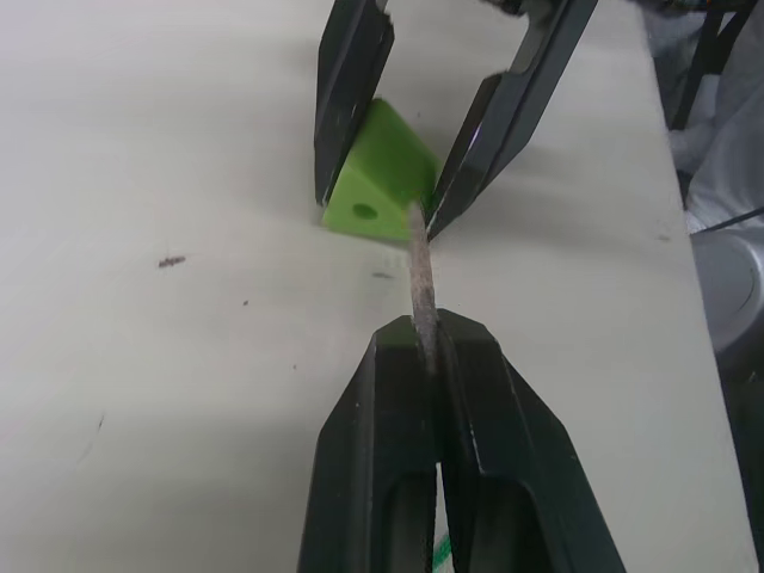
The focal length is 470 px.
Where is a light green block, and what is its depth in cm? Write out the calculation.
Location: (388, 172)
Edge pixels: (363, 234), (410, 128)
Apparent span = √((410 − 363)² + (234 − 128)²) = 116 px
Physical span ≈ 3.4 cm
Depth = focal length × physical span ÷ apparent span = 470 × 3.4 ÷ 116 = 13.8 cm
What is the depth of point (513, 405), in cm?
6.5
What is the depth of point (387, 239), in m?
0.145
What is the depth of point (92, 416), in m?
0.111
